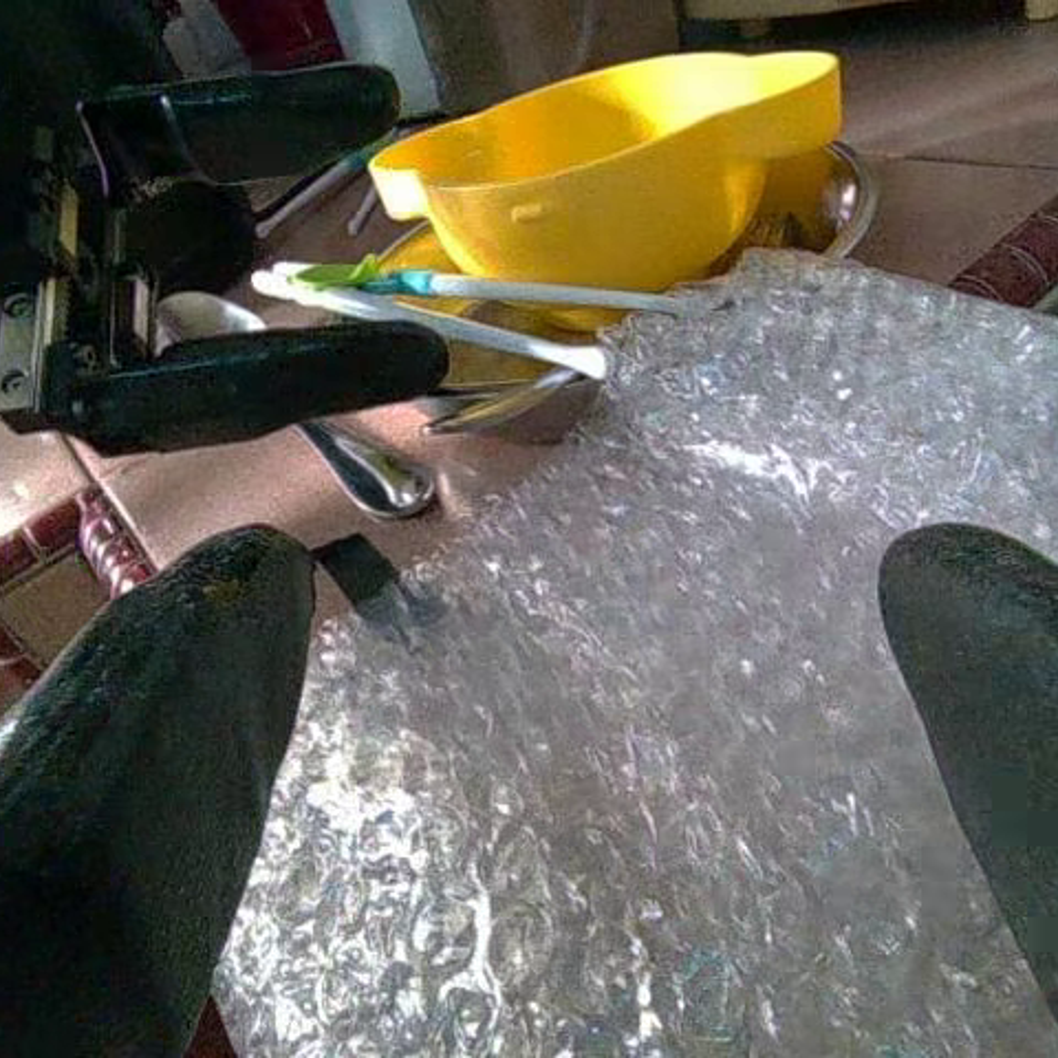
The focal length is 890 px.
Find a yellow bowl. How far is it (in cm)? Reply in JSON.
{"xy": [609, 177], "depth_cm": 22.4}
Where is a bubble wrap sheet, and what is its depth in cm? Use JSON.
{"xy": [609, 799], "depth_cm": 12.3}
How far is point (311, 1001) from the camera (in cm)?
12.3
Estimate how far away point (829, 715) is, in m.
0.116
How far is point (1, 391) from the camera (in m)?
0.175
